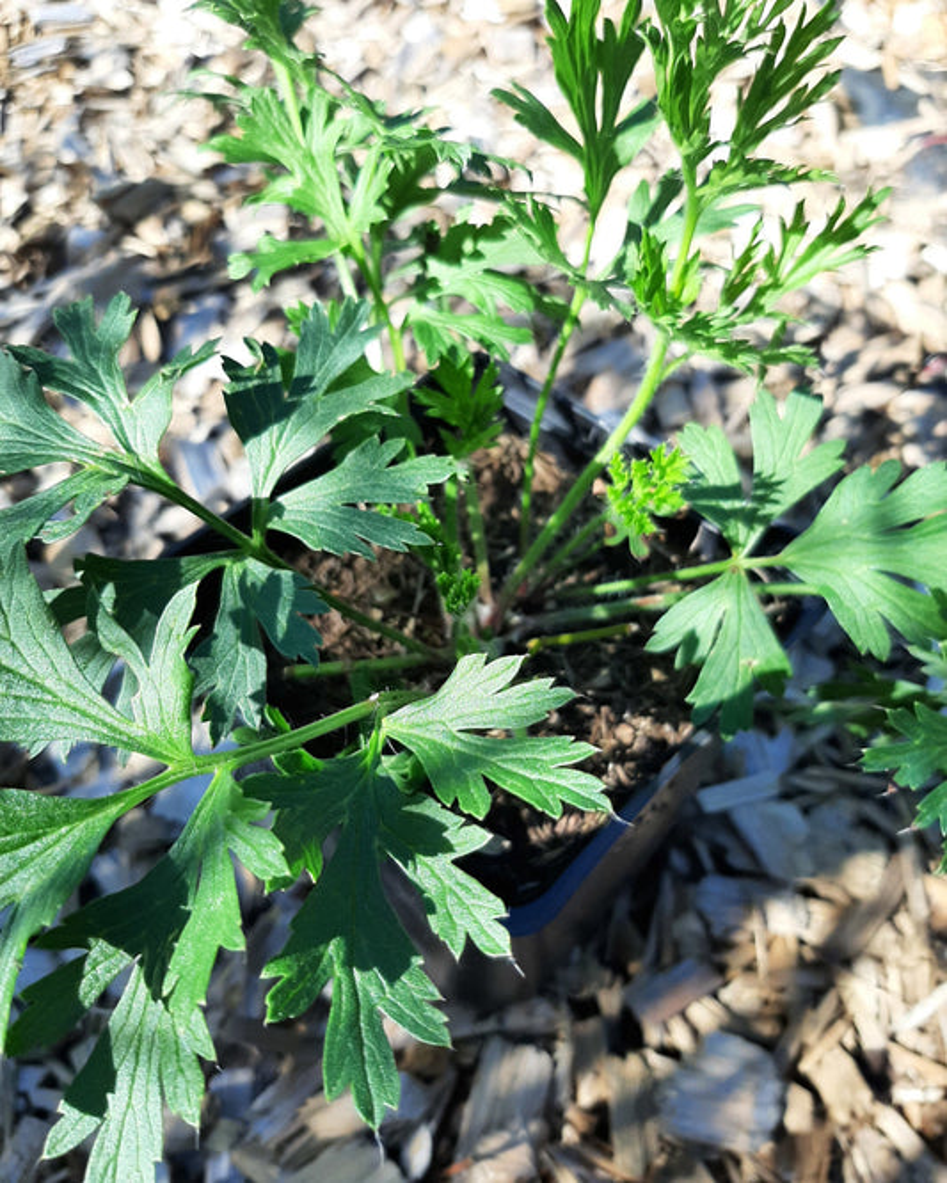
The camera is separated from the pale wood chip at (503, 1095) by 387 millimeters.
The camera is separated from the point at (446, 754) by 307 millimeters.
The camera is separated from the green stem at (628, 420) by 352 millimeters.
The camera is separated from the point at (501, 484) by 423 millimeters.
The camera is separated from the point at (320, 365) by 328 millimeters.
